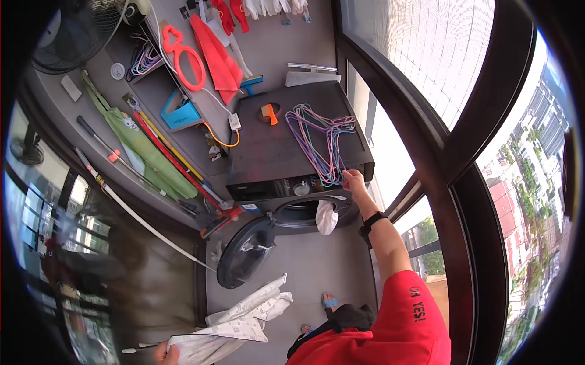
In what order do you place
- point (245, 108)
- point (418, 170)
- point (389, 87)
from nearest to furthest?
1. point (418, 170)
2. point (389, 87)
3. point (245, 108)

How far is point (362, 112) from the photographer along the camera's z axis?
1173 mm

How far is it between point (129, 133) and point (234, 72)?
22.21 inches

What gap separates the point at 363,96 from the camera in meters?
1.081

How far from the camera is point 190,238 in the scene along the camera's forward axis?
1360 millimetres

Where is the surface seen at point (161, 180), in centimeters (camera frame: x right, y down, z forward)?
(-73.4, 3.1, 87.2)

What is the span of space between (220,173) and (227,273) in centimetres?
63.2

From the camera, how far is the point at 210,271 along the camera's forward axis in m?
1.365

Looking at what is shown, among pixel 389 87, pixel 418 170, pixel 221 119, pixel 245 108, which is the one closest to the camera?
pixel 418 170

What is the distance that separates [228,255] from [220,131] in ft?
1.878

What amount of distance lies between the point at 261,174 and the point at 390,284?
1.894 ft

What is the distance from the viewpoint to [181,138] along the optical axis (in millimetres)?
816

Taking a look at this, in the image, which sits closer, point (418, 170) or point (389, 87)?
point (418, 170)

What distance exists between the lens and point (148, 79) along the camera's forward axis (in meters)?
0.511

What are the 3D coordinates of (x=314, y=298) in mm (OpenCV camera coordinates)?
(170, 925, 1177)

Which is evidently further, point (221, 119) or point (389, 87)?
point (221, 119)

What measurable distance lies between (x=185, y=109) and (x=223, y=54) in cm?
30.4

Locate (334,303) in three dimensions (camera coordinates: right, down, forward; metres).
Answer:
(0.299, 0.911, 1.079)

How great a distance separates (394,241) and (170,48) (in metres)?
0.850

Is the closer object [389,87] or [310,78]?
[389,87]

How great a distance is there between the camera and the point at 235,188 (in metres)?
0.726

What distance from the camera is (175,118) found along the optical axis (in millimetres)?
647

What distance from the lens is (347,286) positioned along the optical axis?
1.252 meters
